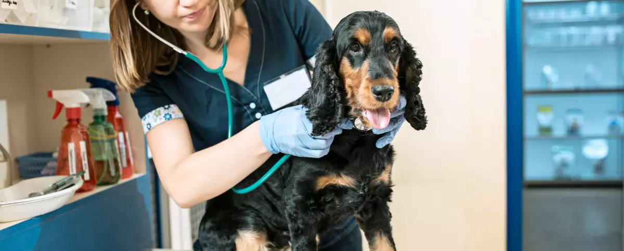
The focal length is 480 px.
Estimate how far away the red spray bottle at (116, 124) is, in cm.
161.2
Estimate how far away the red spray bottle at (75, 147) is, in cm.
141.1
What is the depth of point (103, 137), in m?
1.501
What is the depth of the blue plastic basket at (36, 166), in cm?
154.4
